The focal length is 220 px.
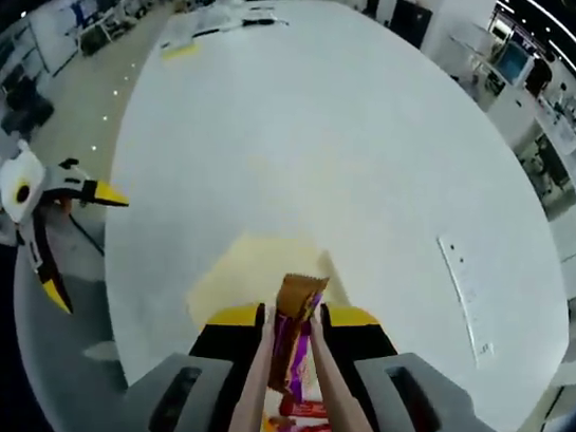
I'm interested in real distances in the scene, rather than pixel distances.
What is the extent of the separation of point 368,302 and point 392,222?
0.462 feet

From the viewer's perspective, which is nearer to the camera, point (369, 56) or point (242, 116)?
point (242, 116)

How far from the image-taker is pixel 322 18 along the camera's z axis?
78.7cm

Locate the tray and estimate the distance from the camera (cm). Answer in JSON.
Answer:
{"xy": [240, 269], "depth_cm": 29.5}

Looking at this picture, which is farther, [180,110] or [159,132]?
[180,110]

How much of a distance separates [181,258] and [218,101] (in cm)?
35.8

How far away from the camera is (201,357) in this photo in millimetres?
59

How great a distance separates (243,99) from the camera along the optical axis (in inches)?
18.04

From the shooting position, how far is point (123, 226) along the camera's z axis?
32.2 centimetres

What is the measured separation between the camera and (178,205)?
1.131 ft

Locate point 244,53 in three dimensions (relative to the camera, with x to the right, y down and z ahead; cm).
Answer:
(-14.2, -51.3, 56.5)

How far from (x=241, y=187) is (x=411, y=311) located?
34.1cm

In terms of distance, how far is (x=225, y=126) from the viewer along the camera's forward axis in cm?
42.0

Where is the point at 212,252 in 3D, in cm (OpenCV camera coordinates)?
(-11.1, 5.5, 31.7)

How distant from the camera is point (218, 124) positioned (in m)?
0.42

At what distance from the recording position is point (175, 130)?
16.30 inches

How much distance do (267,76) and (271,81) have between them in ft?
0.10

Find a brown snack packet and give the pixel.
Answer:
(298, 306)

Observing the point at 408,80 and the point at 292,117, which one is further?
the point at 408,80
